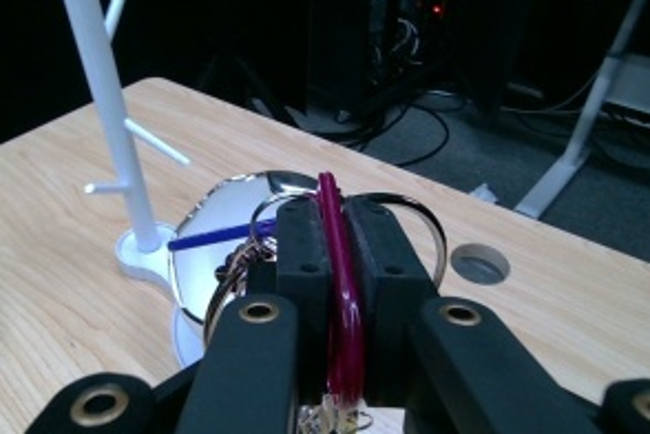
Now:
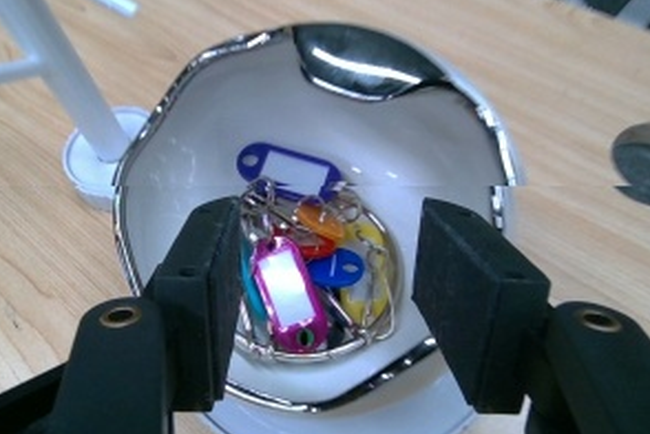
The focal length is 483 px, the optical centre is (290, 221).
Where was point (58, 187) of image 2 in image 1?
[106, 267]
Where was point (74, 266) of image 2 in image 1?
[115, 312]
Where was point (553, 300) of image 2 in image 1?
hidden
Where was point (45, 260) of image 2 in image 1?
[95, 308]
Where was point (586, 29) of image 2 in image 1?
[439, 194]
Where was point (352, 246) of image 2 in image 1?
hidden
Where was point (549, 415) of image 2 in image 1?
on the gripper
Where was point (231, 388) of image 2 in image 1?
hidden
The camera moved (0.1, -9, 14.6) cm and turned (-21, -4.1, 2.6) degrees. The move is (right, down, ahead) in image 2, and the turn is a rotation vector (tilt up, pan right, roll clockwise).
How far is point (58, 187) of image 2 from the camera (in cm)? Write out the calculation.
Same point in image 1: (106, 267)
Lens distortion: small
Corrected for the turn = (106, 267) rotated by (21, 4.1, -2.6) degrees = (138, 95)
Disparity in y = 95 − 187 = -92 px
Pixels from centre = 95 − 221 = -126 px
Depth = (focal length × move down − pixels from centre × move ahead) / disparity = (483 × (-9) − (-126) × 14.6) / (-92) = (-4347 − (-1839.6)) / (-92) = -2507.4 / (-92) = 27.3 cm
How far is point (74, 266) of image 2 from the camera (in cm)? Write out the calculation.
Same point in image 1: (115, 312)
Lens distortion: small
Corrected for the turn = (115, 312) rotated by (21, 4.1, -2.6) degrees = (154, 140)
Disparity in y = 140 − 266 = -126 px
Pixels from centre = 140 − 221 = -81 px
Depth = (focal length × move down − pixels from centre × move ahead) / disparity = (483 × (-9) − (-81) × 14.6) / (-126) = (-4347 − (-1182.6)) / (-126) = -3164.4 / (-126) = 25.1 cm
